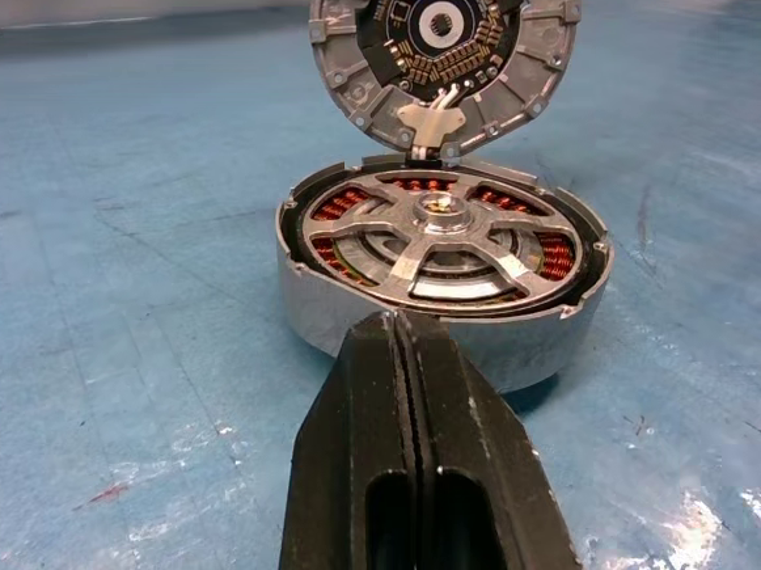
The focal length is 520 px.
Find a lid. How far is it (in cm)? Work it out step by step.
Position in the image: (442, 39)
Edges: (313, 49), (571, 49)
Size in the image = 571 - 313 = 258 px
Real size: about 8.6 cm
Depth = focal length * real size / size in the image = 520 * 8.6 / 258 = 17.3 cm
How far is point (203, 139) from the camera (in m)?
0.265
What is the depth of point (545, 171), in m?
0.242
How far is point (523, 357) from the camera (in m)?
0.117
